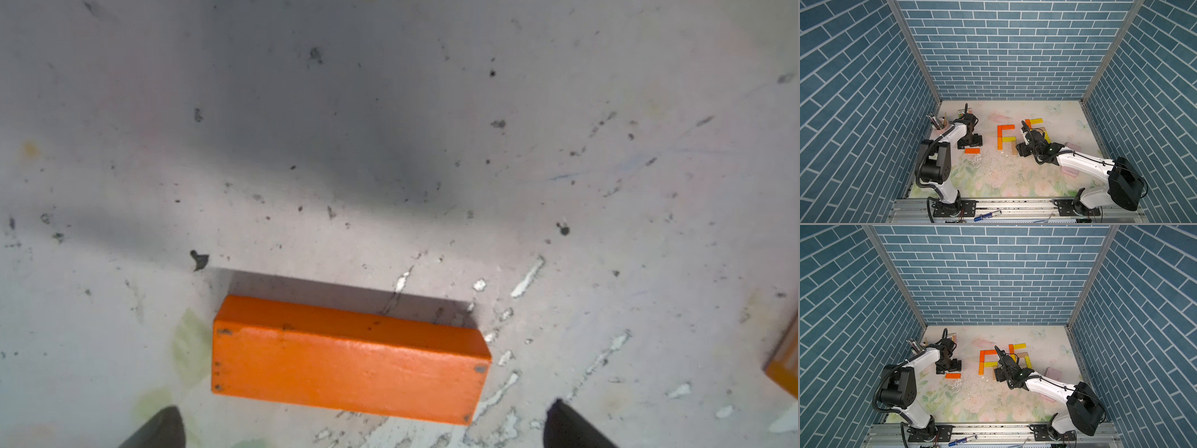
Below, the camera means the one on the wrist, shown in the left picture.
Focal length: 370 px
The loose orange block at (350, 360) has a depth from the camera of 12 centimeters.
